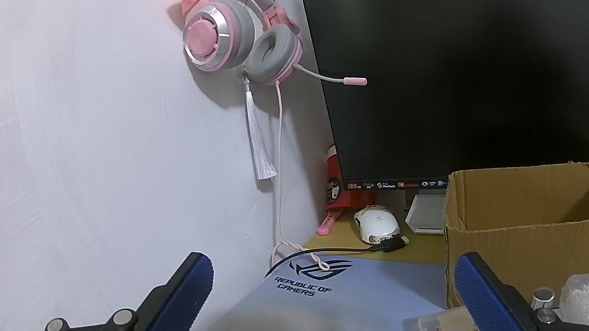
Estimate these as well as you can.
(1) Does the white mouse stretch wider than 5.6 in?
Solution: no
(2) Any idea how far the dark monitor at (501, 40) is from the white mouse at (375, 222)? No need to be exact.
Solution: Straight line: 13 in.
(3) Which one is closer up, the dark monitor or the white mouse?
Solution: The closer one is the dark monitor.
